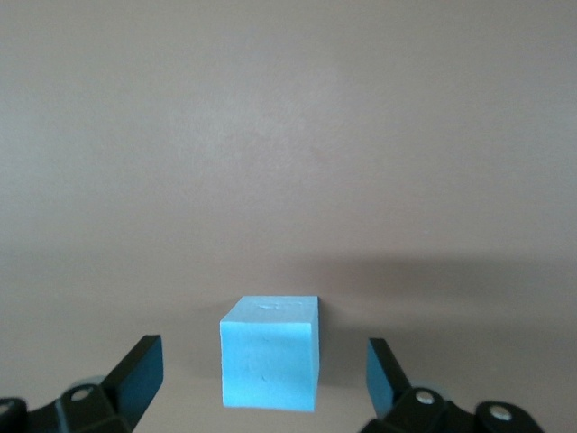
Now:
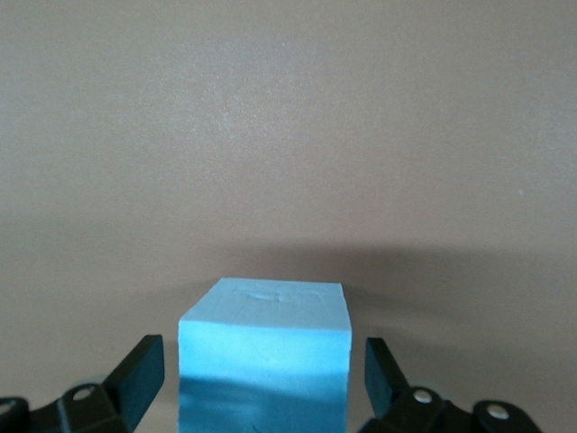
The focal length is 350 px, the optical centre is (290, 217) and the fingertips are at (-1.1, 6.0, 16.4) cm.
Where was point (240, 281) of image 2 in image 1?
[255, 297]
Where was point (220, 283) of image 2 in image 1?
[242, 299]
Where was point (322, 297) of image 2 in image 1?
[302, 305]
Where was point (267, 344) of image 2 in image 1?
[269, 332]
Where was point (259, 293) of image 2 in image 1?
[265, 305]
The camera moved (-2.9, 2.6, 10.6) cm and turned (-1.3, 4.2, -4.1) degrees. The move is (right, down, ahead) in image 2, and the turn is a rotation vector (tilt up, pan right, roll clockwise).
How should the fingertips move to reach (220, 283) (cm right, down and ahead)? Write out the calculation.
Match in image 1: (242, 299)
Lens distortion: small
Corrected for the turn = (242, 299) rotated by (1.3, -4.2, 4.1) degrees = (210, 287)
Parallax in x = 210 - 220 = -10 px
Pixels from centre = 210 - 290 = -80 px
Depth = (focal length · move right - pixels from centre · move ahead) / parallax = (350 · (-2.9) - (-80) · 10.6) / (-10) = (-1015 - (-848)) / (-10) = -167 / (-10) = 16.7 cm
Right of the camera = (x - centre x) · depth / focal length = (220 - 290) · 16.7 / 350 = -3.3 cm
Down from the camera = (y - centre y) · depth / focal length = (283 - 217) · 16.7 / 350 = 3.1 cm
From the fingertips = (right, down, depth) - fingertips = (-3.3, 3.1, 16.7) - (-1.1, 6.0, 16.4) = (-2.2, -2.9, 0.3) cm
Between the fingers? no
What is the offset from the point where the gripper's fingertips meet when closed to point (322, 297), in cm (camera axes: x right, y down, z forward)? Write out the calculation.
Match in image 1: (302, 305)
Lens distortion: small
Corrected for the turn = (302, 305) rotated by (1.3, -4.2, 4.1) degrees = (270, 296)
Parallax in x = 270 - 322 = -52 px
Pixels from centre = 270 - 290 = -20 px
Depth = (focal length · move right - pixels from centre · move ahead) / parallax = (350 · (-2.9) - (-20) · 10.6) / (-52) = (-1015 - (-212)) / (-52) = -803 / (-52) = 15.4 cm
Right of the camera = (x - centre x) · depth / focal length = (322 - 290) · 15.4 / 350 = 1.4 cm
Down from the camera = (y - centre y) · depth / focal length = (297 - 217) · 15.4 / 350 = 3.5 cm
From the fingertips = (right, down, depth) - fingertips = (1.4, 3.5, 15.4) - (-1.1, 6.0, 16.4) = (2.5, -2.5, -1.0) cm
Between the fingers? no
